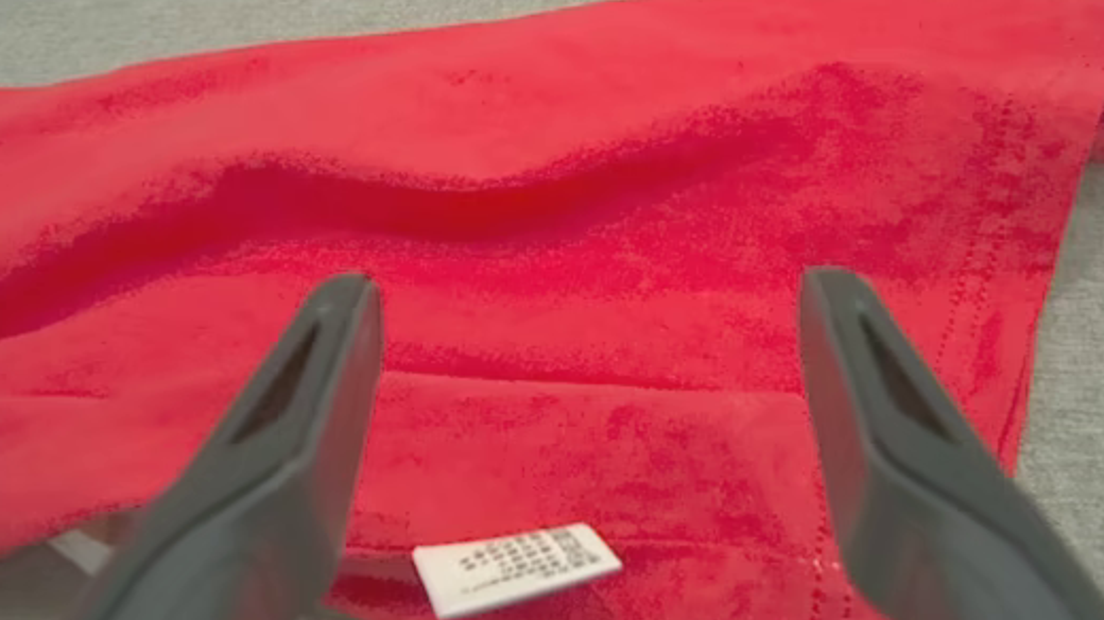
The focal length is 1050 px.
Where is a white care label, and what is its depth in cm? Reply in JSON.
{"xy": [478, 576], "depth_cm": 15.4}
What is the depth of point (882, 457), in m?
0.083
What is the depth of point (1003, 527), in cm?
7.6
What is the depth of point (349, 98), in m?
0.265
